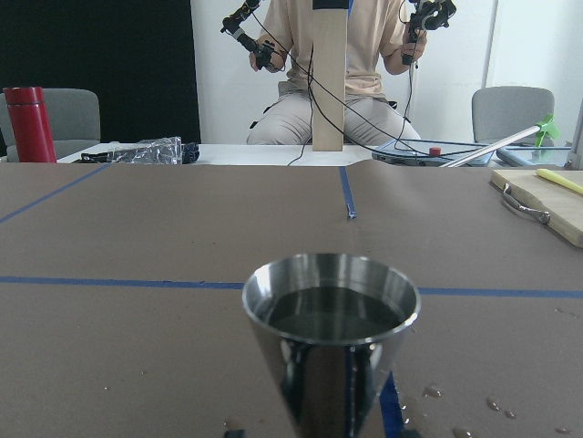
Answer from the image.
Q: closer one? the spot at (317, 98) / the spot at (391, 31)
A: spot at (317, 98)
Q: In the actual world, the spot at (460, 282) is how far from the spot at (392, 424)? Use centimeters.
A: 16.9
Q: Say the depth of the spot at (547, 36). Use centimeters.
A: 235.7
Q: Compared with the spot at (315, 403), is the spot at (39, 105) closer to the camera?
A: no
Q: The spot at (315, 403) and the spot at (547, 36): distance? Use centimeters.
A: 286.7
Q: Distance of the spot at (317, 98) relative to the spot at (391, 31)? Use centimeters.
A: 51.9
